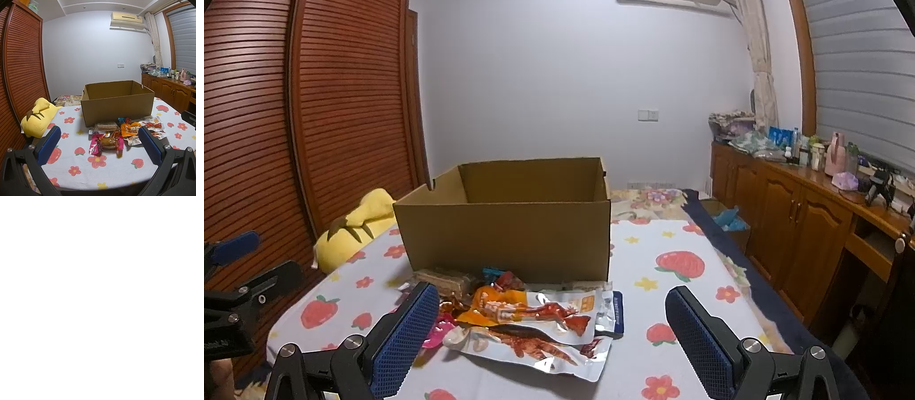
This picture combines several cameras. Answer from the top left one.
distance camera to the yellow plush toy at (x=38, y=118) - 21.8 inches
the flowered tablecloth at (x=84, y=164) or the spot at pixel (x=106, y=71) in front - the flowered tablecloth at (x=84, y=164)
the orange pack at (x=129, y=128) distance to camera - 12.1 inches
